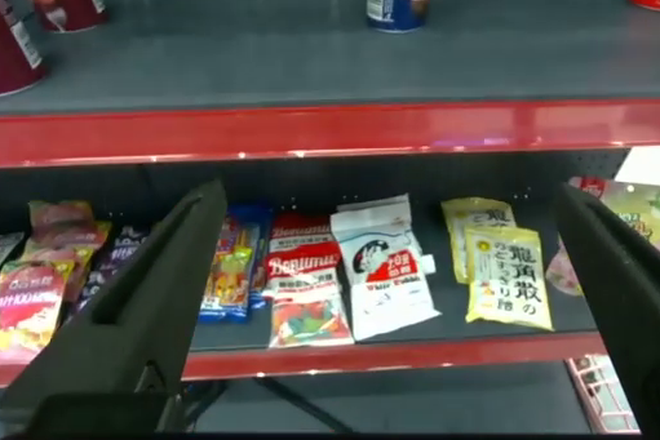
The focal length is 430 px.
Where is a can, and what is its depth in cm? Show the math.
Position in the image: (390, 0)
Opposite edges: (367, 3), (428, 3)
Span in pixels = 428 − 367 = 61 px
Actual span ≈ 6.2 cm
Distance = focal length × actual span ÷ span in pixels = 430 × 6.2 ÷ 61 = 43.7 cm
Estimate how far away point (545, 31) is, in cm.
43.7
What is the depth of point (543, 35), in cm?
42.8
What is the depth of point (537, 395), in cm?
97.6
